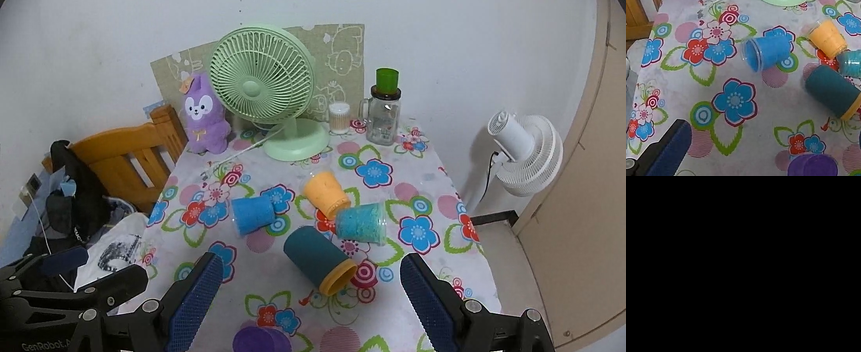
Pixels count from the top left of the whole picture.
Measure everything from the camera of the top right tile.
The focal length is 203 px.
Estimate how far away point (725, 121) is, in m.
0.348
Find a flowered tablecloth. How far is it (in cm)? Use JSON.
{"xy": [693, 84], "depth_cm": 38.0}
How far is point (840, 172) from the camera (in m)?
0.312
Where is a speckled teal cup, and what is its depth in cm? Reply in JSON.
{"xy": [860, 63], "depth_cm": 38.7}
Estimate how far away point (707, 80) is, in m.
0.389
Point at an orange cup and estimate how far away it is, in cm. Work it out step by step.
Position in the image: (827, 38)
Endpoints: (817, 25), (838, 54)
Apparent span = sqrt((838 - 817)**2 + (54 - 25)**2) = 36 px
Physical span ~ 7.6 cm
Depth = focal length * physical span / apparent span = 203 * 7.6 / 36 = 42.9 cm
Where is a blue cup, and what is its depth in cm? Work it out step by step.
Position in the image: (767, 53)
Endpoints: (763, 36), (775, 65)
Apparent span = sqrt((775 - 763)**2 + (65 - 36)**2) = 31 px
Physical span ~ 6.1 cm
Depth = focal length * physical span / apparent span = 203 * 6.1 / 31 = 39.9 cm
